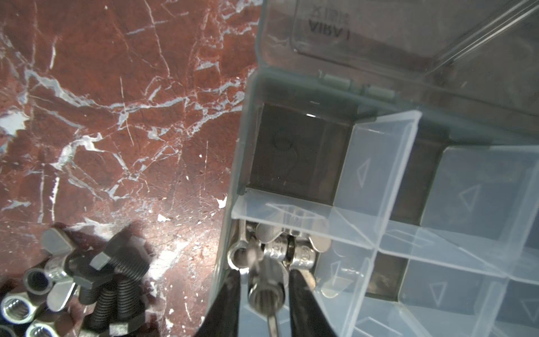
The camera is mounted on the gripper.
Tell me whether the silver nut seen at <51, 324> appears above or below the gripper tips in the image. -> below
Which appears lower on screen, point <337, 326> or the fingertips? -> point <337, 326>
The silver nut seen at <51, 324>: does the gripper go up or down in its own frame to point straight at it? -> down
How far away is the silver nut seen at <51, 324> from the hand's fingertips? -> approx. 180 mm
